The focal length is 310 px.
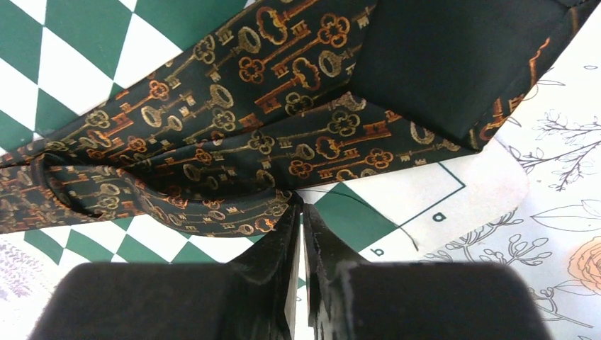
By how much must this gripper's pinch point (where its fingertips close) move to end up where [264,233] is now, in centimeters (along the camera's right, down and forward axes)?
(-1.9, 1.2, 0.7)

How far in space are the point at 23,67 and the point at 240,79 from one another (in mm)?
126

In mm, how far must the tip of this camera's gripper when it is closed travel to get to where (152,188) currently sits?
80

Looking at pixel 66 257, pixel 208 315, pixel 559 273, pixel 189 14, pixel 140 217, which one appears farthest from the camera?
pixel 66 257

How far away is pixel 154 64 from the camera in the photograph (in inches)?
5.25

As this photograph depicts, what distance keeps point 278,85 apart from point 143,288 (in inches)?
3.75

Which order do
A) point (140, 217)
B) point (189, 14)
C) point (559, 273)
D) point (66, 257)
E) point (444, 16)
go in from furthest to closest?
1. point (66, 257)
2. point (140, 217)
3. point (559, 273)
4. point (189, 14)
5. point (444, 16)

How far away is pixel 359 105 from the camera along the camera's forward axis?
109mm

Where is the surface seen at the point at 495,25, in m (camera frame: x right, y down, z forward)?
(0.058, -0.045, 0.091)

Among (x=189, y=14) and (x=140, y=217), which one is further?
(x=140, y=217)

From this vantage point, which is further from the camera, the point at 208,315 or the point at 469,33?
the point at 469,33

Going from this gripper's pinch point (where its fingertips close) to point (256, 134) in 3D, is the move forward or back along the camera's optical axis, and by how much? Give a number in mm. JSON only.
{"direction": "back", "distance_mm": 19}

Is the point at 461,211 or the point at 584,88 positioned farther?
the point at 461,211

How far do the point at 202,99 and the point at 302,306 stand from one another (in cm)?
15.3

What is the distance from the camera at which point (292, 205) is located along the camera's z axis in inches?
5.58

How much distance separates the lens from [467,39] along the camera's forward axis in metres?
0.095

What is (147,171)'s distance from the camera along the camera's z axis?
0.546ft

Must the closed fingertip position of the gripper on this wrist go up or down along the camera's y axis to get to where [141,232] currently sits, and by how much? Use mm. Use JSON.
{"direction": "down", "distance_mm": 23}

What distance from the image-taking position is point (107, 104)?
0.473 feet

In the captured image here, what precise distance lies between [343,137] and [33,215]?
0.242 meters

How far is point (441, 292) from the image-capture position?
0.104 feet

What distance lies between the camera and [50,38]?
0.141m

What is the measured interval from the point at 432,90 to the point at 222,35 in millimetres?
76

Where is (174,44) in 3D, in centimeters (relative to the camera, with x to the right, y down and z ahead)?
(-5.3, -5.3, 12.6)

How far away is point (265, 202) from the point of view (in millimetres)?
141

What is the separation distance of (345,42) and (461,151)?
0.191 ft

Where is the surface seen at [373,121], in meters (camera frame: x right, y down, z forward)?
(0.025, -0.019, 0.112)
